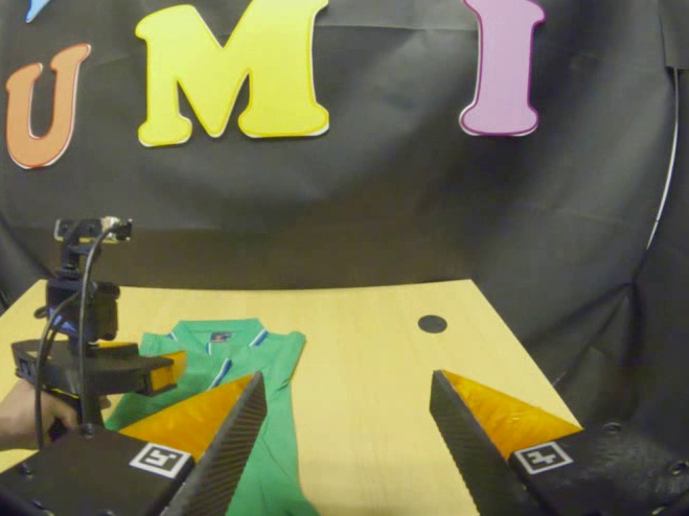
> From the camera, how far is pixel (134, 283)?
64.2 centimetres
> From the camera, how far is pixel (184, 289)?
66.0 centimetres
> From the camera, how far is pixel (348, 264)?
65.4 centimetres
